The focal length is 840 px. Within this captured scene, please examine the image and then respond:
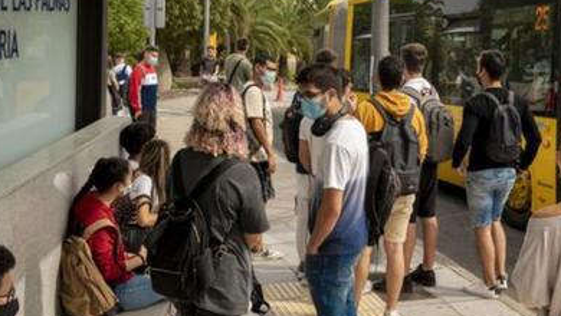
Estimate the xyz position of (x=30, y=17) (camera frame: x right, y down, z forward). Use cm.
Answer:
(-153, -87, 520)

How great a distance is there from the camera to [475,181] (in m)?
6.55

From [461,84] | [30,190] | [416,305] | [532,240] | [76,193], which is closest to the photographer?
[532,240]

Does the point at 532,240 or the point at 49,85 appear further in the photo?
the point at 49,85

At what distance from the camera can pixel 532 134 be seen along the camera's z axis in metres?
6.87

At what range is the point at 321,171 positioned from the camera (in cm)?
438

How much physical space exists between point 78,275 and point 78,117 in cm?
205

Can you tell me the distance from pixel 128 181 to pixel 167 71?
3634 cm

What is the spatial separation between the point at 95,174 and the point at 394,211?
216 centimetres

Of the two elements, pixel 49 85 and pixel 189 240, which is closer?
pixel 189 240

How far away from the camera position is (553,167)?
8.98 meters

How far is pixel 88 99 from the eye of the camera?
650 cm

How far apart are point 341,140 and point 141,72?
36.3 ft

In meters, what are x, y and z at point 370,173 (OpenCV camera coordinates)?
(0.53, 0.09, 4.95)

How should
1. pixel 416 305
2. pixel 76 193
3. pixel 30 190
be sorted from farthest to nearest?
pixel 416 305 → pixel 76 193 → pixel 30 190

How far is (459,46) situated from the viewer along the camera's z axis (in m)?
11.6

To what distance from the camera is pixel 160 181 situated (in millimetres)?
5434

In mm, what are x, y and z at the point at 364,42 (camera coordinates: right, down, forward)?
(1571, -2161, 15446)

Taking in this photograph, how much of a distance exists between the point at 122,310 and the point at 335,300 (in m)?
1.32

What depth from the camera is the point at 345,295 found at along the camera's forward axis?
4.47 metres

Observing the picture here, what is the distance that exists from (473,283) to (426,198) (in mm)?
949

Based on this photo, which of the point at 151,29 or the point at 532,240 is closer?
the point at 532,240

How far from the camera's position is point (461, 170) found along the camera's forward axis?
686 cm
